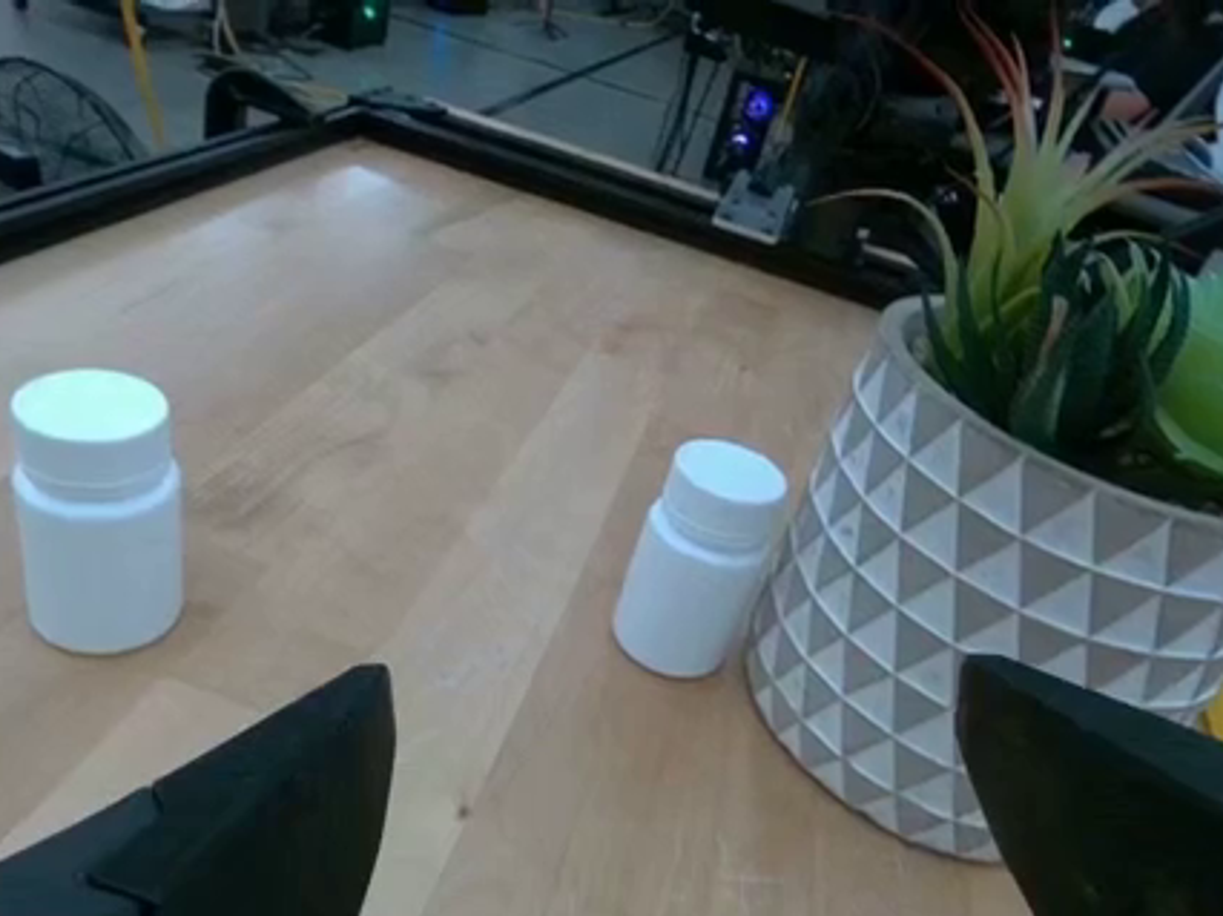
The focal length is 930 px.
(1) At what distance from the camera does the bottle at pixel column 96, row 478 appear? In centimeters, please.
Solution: The depth is 22.6 cm.
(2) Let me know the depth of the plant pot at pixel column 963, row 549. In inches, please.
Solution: I'd estimate 9.0 in.
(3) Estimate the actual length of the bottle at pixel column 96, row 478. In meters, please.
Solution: 0.077 m or so.
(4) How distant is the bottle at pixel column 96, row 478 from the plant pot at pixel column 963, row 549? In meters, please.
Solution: About 0.214 m.
